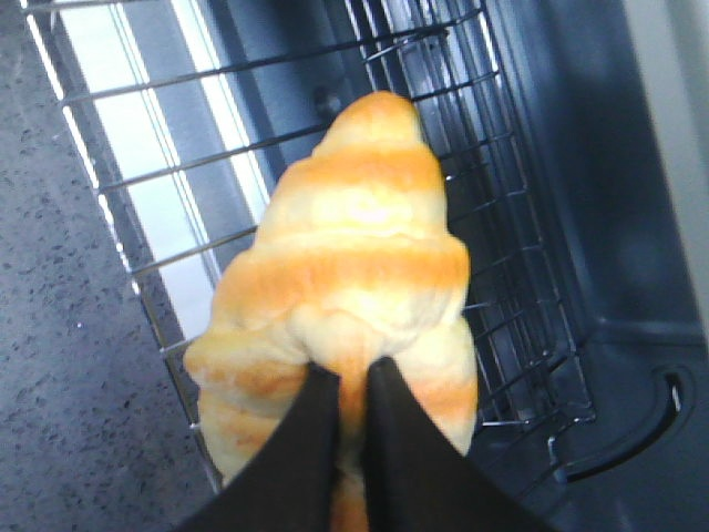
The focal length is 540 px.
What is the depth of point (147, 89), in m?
0.184
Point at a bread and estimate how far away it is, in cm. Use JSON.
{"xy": [352, 274], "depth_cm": 11.0}
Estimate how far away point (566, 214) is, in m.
0.306
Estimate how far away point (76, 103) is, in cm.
20.3
